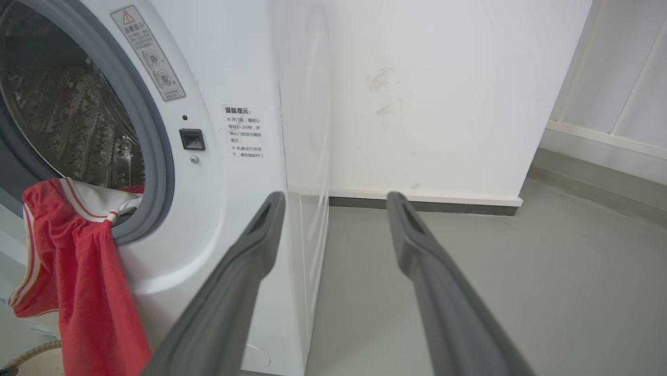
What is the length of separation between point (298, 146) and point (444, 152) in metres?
0.681

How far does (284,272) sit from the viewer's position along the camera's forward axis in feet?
1.050

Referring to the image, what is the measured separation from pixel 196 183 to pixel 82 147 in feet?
1.616

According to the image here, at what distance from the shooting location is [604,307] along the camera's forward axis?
0.602m

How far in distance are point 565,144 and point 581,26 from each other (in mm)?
790

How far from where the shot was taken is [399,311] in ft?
1.993

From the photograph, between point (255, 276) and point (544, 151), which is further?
point (544, 151)

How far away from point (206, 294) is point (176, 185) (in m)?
0.269

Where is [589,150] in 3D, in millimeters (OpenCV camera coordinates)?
(1201, -176, 1170)

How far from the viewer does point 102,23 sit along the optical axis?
0.209 m

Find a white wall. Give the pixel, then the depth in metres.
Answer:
[443, 104], 0.770 metres

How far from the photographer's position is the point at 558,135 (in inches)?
48.13

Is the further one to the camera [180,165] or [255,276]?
[180,165]

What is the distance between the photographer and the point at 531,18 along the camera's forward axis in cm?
63.8

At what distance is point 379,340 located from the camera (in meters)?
0.548

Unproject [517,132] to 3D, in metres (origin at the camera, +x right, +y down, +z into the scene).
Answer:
(0.567, -0.171, 0.787)

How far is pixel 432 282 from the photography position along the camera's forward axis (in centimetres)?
7.3

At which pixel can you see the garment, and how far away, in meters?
(77, 272), 0.328 meters

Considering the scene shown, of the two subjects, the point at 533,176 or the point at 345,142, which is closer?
the point at 345,142
